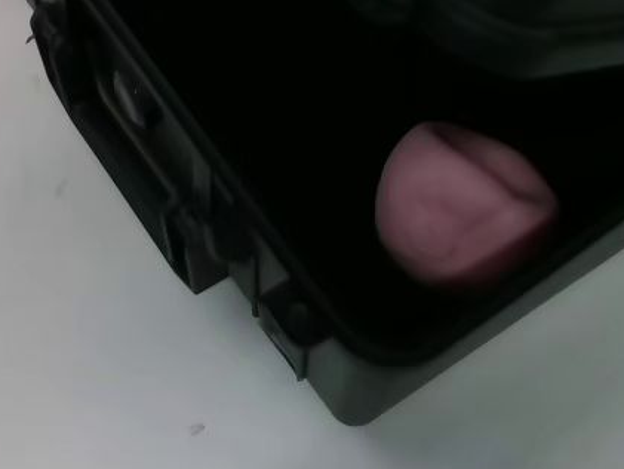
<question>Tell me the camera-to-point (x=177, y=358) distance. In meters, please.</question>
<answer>Its depth is about 0.339 meters.</answer>
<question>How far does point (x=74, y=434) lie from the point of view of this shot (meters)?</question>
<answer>0.325 meters from the camera.</answer>
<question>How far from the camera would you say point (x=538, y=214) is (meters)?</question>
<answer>Somewhere near 0.249 meters.</answer>
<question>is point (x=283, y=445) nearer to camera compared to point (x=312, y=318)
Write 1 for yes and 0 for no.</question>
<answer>0</answer>
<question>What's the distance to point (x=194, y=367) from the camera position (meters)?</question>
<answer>Somewhere near 0.338 meters.</answer>
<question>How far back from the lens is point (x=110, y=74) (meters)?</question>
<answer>It's 0.319 meters away.</answer>
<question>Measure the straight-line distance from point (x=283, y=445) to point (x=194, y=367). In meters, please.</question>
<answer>About 0.043 meters, straight-line.</answer>
